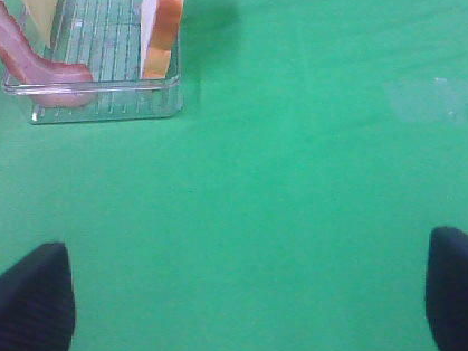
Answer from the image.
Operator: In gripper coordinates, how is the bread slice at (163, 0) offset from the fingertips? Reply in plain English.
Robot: That's 50 millimeters to the left, 15 millimeters up and 312 millimeters forward.
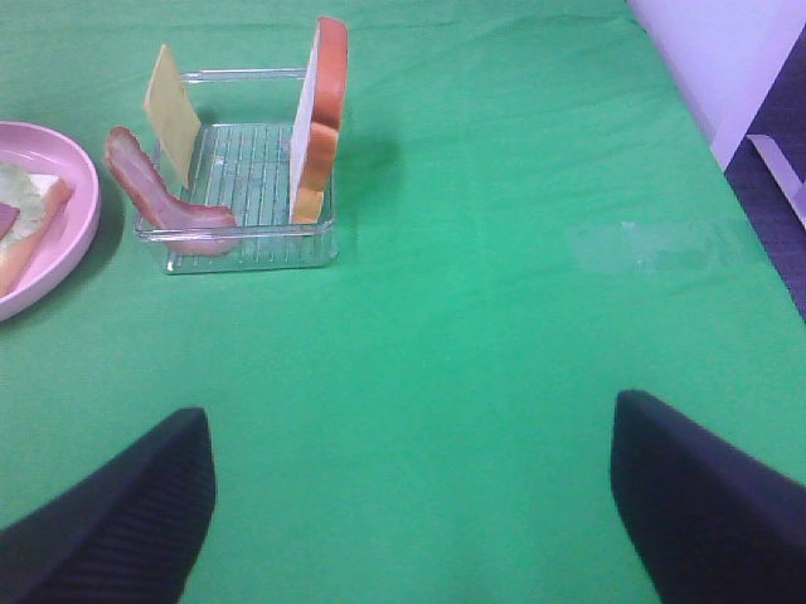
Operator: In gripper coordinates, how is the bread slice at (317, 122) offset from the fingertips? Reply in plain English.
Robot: That's 48 millimeters to the left, 23 millimeters up and 311 millimeters forward.
